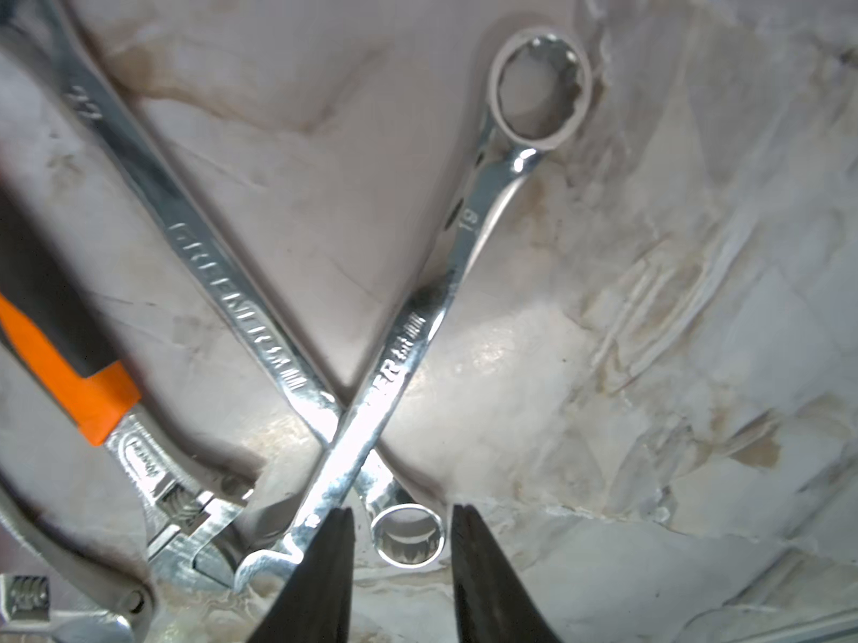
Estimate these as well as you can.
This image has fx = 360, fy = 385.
How far left or right should I steer the arm to line up with the orange-and-black-handled adjustable wrench at 2,293? A rough figure will do. Use a full sentence.
=> Relative to the jaws, the side-to-side position of the orange-and-black-handled adjustable wrench at 2,293 is 125 mm left.
how far forward must the claw go to be level with the orange-and-black-handled adjustable wrench at 2,293
A rough figure will do. Use a full sentence.
=> To be level with the orange-and-black-handled adjustable wrench at 2,293, the gripper must still advance 39 mm.
by how far is the big chrome open-end spanner at 31,28 above or below the gripper axis in the wrist cam image
A rough figure will do. Use a full sentence.
=> According to the wrist camera, the big chrome open-end spanner at 31,28 sits relative to the claw's center line at 111 mm up.
